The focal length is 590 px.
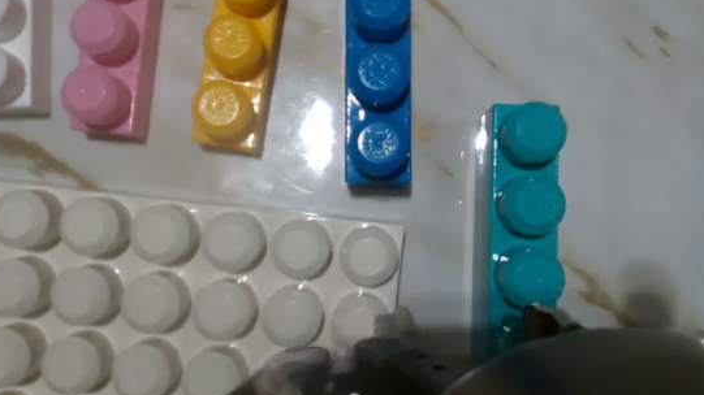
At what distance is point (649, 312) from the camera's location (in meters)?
0.305

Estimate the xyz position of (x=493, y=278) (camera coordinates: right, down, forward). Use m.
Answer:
(0.065, 0.037, 0.269)

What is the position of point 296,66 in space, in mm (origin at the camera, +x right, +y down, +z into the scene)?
(-30, -70, 314)

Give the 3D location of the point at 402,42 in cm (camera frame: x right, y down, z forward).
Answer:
(2.4, -7.3, 27.6)

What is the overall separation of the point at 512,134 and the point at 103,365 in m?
0.212

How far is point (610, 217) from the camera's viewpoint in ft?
1.010

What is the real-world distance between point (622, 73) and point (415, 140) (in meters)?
0.116

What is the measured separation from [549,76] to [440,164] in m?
0.075

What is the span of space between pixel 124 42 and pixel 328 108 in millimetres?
103

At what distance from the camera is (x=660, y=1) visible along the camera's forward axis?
313 mm

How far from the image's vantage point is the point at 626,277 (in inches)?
12.05

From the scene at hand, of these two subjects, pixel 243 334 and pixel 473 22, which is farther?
pixel 473 22

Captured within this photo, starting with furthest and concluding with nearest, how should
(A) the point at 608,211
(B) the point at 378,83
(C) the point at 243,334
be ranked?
(A) the point at 608,211, (C) the point at 243,334, (B) the point at 378,83

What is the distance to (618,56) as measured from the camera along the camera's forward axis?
312mm

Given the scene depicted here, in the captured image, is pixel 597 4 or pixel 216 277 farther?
pixel 597 4

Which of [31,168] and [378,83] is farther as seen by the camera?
[31,168]

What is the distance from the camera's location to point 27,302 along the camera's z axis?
0.896ft

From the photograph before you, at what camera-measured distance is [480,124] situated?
1.022ft

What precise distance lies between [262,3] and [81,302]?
0.532 ft

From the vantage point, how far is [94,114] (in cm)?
27.7

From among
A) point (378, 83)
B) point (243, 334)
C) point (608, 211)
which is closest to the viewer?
point (378, 83)

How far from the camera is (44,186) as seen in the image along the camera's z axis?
12.26 inches

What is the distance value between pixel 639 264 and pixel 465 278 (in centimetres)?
9.1
